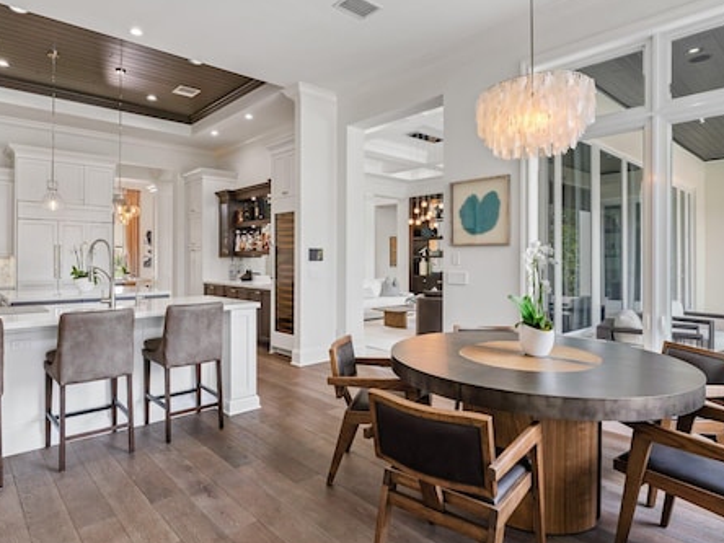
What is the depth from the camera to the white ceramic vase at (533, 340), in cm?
235.0
